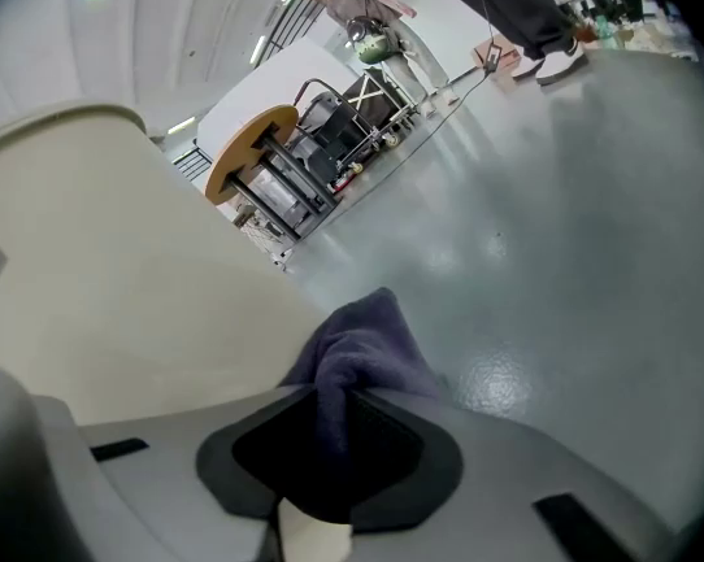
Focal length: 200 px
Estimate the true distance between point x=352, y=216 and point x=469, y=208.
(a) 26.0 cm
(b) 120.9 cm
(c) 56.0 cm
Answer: c
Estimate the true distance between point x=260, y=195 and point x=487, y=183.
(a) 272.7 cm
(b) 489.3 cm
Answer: a
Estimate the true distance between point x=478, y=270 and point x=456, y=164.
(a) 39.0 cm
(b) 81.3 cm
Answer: a
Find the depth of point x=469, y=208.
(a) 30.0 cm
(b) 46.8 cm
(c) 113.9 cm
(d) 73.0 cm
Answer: a
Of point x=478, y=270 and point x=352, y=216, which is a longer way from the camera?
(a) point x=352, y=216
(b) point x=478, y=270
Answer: a
